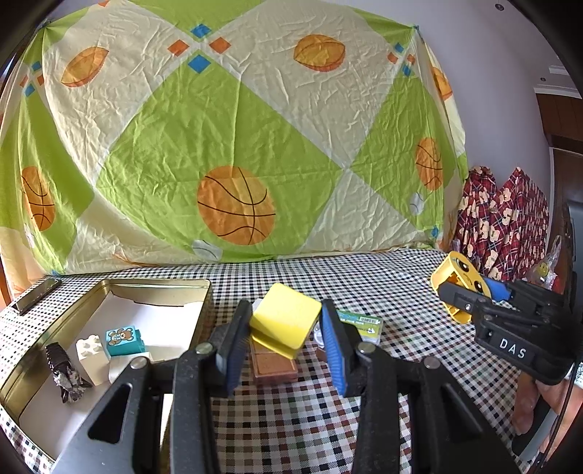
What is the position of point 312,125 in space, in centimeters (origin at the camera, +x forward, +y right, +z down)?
(40.8, 5.6, -25.5)

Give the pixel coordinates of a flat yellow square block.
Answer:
[286, 319]

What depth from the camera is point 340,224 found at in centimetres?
49.3

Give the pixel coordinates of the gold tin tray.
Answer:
(204, 292)

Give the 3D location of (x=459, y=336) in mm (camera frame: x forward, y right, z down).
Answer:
(223, 245, 122)

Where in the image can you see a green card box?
(361,325)

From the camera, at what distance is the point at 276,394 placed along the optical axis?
0.175m

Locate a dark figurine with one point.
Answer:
(64, 372)

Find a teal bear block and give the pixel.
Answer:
(122, 341)

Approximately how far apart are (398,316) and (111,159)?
0.575 metres

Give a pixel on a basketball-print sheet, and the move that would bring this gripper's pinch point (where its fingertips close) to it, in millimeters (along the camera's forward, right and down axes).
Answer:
(237, 146), offset (250, -89, -228)

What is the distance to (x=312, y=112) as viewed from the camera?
0.400 m

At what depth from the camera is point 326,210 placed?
1.550ft

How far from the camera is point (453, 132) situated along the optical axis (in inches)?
20.30

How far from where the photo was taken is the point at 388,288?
37.5 centimetres

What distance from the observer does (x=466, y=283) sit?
0.135 m

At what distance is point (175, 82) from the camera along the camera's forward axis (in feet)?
0.988

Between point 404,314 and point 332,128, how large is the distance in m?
0.387

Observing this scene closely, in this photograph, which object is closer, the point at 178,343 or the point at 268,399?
the point at 268,399

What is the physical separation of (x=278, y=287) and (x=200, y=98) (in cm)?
40.5

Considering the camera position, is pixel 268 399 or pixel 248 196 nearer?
pixel 268 399

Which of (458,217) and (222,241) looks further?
(458,217)

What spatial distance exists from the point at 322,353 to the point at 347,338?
0.546 feet
